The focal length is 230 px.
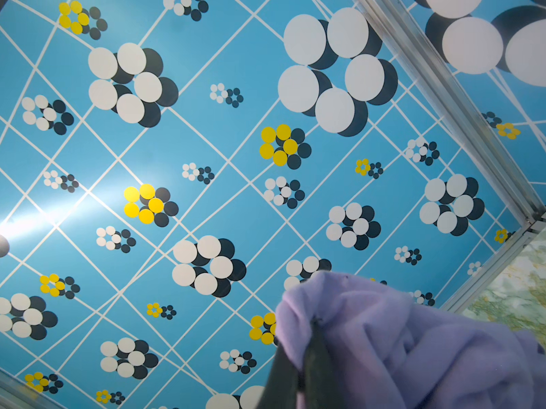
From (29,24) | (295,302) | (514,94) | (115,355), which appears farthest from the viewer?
(115,355)

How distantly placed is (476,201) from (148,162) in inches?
26.70

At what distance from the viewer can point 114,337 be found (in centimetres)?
52.6

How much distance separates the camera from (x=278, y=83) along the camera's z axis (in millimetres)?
418

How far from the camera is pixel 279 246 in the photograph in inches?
19.01

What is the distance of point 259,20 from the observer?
39.5cm

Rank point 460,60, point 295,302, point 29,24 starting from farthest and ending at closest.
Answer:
1. point 29,24
2. point 460,60
3. point 295,302

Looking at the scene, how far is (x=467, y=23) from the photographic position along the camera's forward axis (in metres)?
0.300

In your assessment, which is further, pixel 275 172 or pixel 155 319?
pixel 155 319

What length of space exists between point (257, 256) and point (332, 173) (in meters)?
0.224

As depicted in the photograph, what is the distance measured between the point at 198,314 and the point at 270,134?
0.390 meters

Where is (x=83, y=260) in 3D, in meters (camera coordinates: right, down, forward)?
(-0.366, 0.103, 0.489)

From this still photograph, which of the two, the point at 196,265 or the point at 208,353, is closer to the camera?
the point at 196,265

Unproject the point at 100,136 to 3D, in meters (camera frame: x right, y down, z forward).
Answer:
(-0.306, -0.115, 0.440)

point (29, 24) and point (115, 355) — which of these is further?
point (115, 355)

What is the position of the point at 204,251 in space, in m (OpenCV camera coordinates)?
(-0.136, 0.089, 0.486)

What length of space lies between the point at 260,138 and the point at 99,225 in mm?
348

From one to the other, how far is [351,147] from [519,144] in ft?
0.981

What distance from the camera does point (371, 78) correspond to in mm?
412

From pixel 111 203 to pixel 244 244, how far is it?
26.0 cm

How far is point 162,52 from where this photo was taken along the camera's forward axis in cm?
41.0

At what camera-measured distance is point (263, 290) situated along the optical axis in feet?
1.648

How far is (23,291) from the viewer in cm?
50.0
